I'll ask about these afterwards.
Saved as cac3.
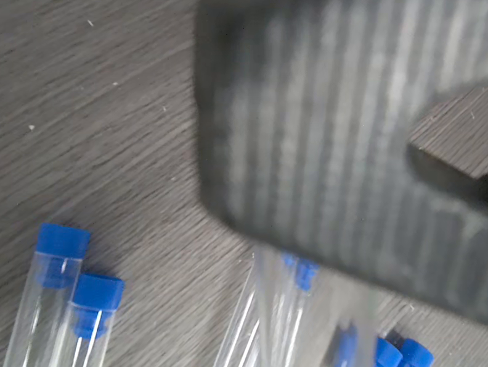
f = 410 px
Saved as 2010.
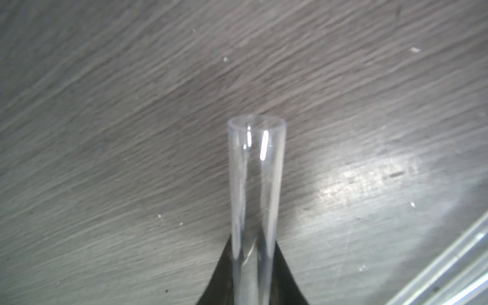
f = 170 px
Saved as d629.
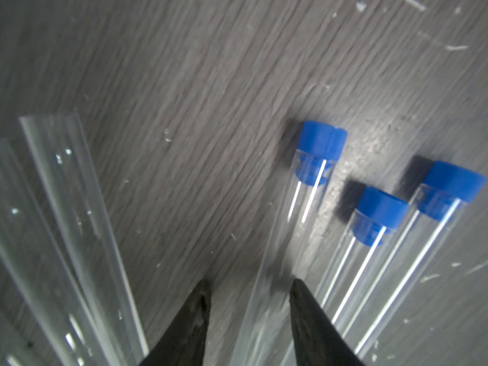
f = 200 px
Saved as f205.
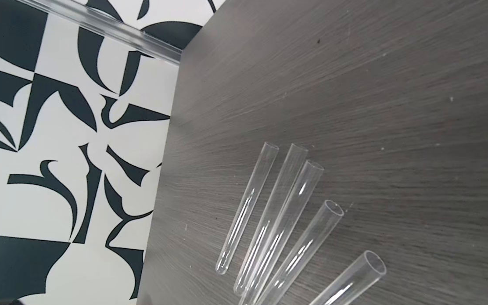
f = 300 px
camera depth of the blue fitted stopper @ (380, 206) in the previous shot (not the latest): 3.0 inches
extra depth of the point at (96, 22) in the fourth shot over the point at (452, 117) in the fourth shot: 20.6 inches
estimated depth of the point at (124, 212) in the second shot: 3.9 inches
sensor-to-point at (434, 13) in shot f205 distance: 7.1 inches
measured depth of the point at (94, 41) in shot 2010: 2.8 inches
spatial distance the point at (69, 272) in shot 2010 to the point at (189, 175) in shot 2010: 4.9 inches
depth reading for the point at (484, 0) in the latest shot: 6.1 inches
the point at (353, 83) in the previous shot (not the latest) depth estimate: 3.0 inches
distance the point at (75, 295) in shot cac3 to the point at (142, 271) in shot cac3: 1.0 inches
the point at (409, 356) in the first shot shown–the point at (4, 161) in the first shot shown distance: 7.3 inches
